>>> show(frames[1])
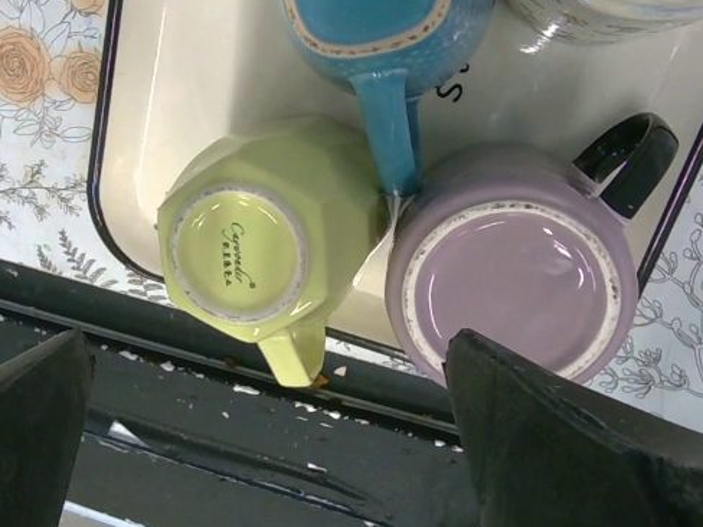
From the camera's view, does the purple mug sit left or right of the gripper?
Right
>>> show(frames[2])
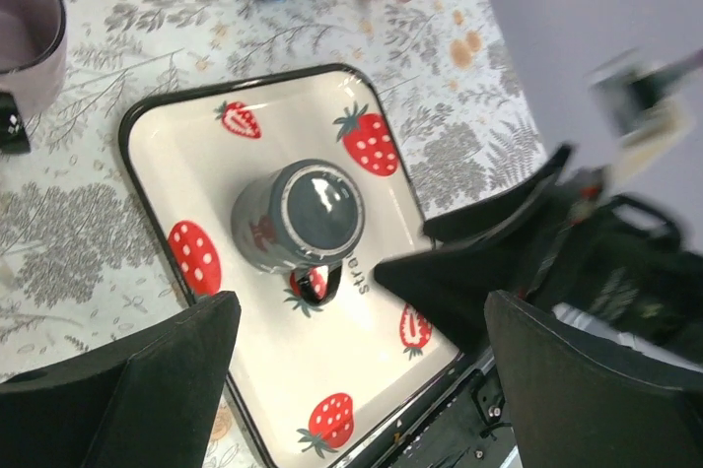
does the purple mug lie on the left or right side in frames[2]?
Left
